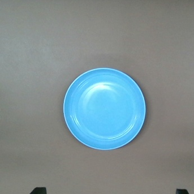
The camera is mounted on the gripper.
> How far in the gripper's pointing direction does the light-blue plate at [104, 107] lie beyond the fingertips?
Approx. 15.2 inches.
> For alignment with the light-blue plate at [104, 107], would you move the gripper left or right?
Looks like left.
